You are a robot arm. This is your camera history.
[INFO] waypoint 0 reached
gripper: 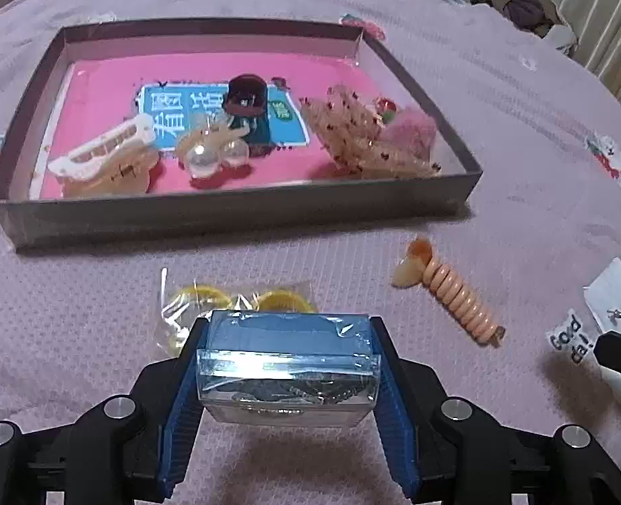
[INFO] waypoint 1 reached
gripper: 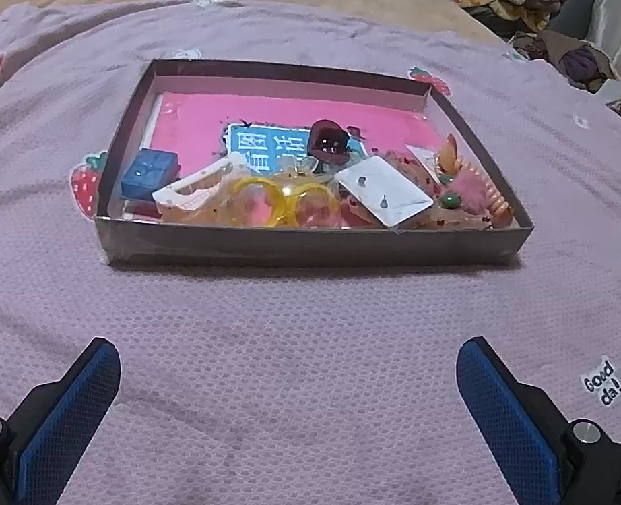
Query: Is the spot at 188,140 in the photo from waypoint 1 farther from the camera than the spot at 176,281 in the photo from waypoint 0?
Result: yes
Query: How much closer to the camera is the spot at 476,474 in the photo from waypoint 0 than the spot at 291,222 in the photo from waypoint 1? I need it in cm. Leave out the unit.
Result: 19.7
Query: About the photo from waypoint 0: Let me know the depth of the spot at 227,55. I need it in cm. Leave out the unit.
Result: 35.9
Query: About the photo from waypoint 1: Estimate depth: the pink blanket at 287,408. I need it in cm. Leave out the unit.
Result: 20.4
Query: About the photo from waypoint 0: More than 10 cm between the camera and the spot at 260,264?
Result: yes
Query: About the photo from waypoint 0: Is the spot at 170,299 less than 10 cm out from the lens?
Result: no
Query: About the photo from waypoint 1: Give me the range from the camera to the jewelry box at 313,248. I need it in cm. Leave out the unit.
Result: 25.3
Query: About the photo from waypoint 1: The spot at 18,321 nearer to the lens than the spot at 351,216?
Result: yes
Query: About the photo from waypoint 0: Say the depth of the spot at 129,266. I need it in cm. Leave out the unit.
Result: 20.7
